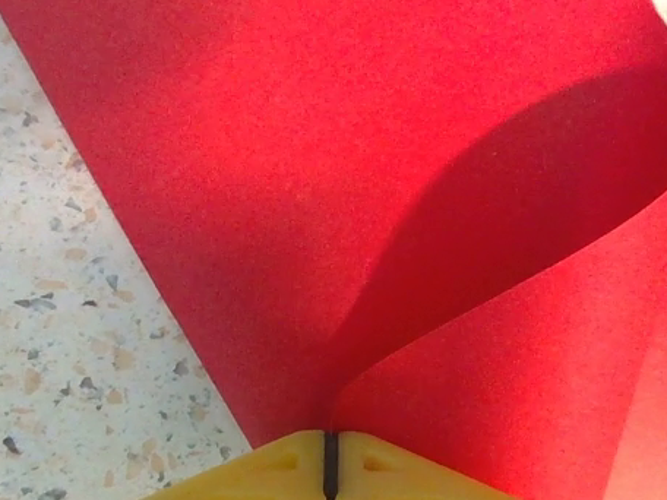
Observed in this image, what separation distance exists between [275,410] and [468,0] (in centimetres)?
7.6

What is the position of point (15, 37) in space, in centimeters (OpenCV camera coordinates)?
(-5.2, -3.5, 9.2)

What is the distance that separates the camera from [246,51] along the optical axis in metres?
0.092

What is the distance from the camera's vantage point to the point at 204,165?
3.69 inches

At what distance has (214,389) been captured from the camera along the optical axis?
98 mm

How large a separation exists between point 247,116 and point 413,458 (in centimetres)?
5.8

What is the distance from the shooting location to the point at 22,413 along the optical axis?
98mm

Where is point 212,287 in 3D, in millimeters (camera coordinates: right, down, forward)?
(-20, 6, 96)

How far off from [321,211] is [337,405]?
3.3cm

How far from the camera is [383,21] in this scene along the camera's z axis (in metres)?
0.093

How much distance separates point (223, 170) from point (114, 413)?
0.046 meters

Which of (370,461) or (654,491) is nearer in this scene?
(370,461)

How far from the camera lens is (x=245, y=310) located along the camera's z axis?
9.6 cm

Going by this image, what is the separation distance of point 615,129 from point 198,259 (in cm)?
7.3

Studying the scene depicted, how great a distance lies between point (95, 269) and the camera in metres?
0.096

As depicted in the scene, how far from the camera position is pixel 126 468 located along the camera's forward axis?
0.099 metres

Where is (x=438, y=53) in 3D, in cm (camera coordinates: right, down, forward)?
(1.7, -3.2, 9.4)

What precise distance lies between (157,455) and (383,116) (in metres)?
0.070

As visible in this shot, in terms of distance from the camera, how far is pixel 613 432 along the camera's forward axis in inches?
3.92
